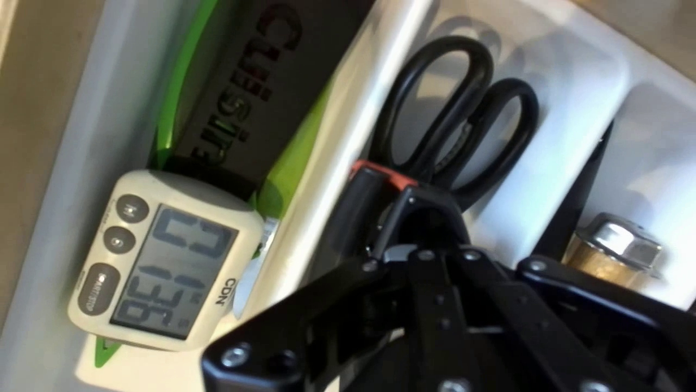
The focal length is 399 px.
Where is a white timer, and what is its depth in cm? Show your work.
Location: (174, 266)
Endpoints: (94, 238), (234, 293)
Size in pixels = sqrt((234 - 94)^2 + (293 - 238)^2) = 150 px
True size ≈ 6.2 cm
Depth = focal length * true size / size in pixels = 399 * 6.2 / 150 = 16.5 cm
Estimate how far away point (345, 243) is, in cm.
16.3
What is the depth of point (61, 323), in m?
0.18
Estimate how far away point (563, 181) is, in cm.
17.6
